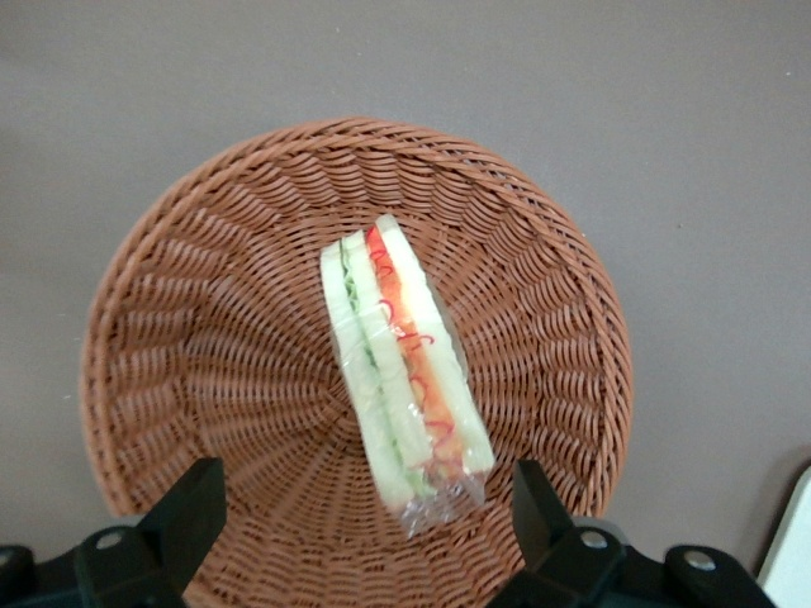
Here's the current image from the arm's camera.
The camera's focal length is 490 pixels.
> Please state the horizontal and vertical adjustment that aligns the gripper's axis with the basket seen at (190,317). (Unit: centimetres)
It's 11.9 centimetres to the left and 2.6 centimetres up.
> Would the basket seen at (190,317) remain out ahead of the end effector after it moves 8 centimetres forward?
Yes
